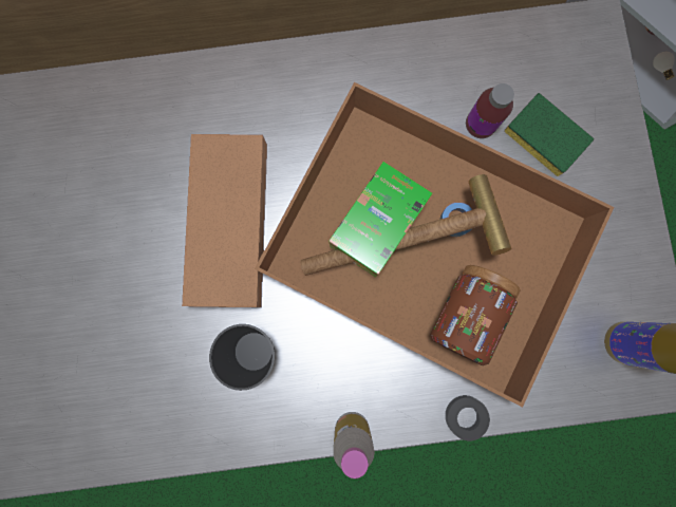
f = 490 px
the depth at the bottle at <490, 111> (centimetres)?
Estimated at 67.7 centimetres.
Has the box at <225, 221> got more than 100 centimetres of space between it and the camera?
No.
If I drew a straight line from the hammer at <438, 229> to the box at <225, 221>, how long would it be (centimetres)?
About 30.3 centimetres.
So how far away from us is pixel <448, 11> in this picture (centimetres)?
94.6 centimetres or so.
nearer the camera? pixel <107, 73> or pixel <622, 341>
Pixel <622, 341>, by the look of it.
